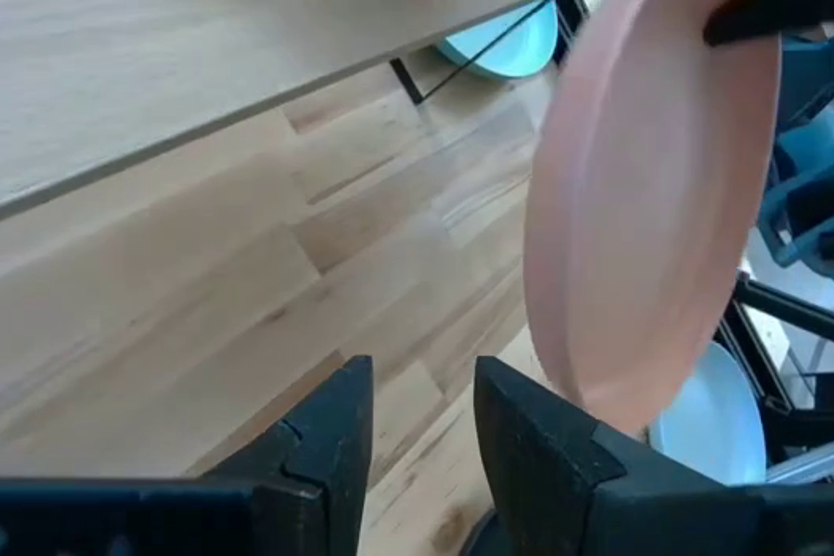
What is the vertical displacement of the pale blue-green plate near (518, 56) from the gripper axis in the gripper's frame?
(1) up: 4 inches
(2) down: 4 inches
1
Going 7 inches along the direction the fingers point: short of the pale blue-green plate near (518, 56) still?
(1) No
(2) Yes
2
How much do the fingers need to go left or right to get in line with the pale blue-green plate near (518, 56)?
(1) right: 4 inches
(2) left: 4 inches
1
